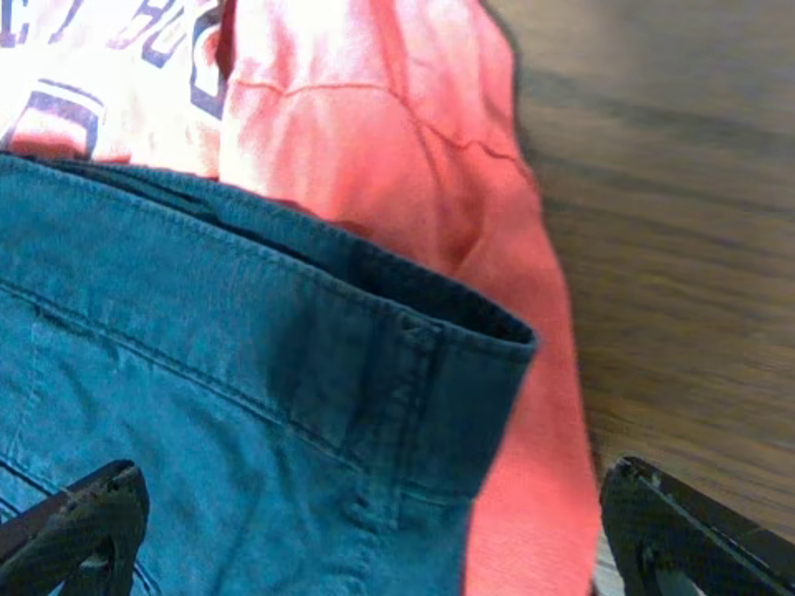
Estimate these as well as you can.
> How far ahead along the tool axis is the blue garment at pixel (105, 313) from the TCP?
64 millimeters.
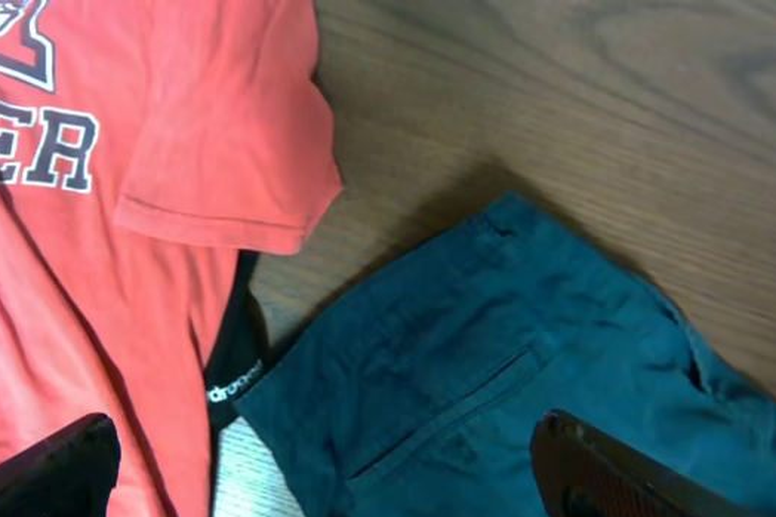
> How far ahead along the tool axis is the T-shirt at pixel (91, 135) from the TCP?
227 millimeters.
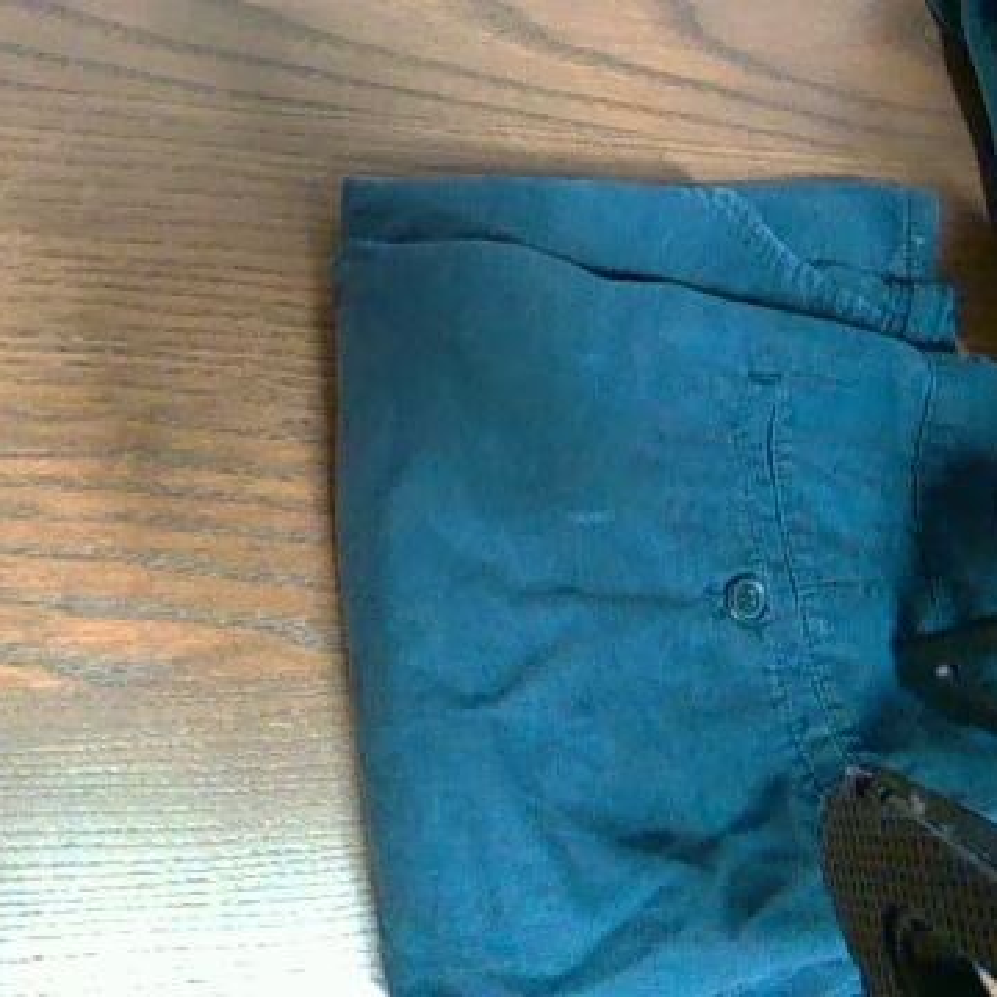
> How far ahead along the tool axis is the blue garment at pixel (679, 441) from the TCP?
190 millimeters.
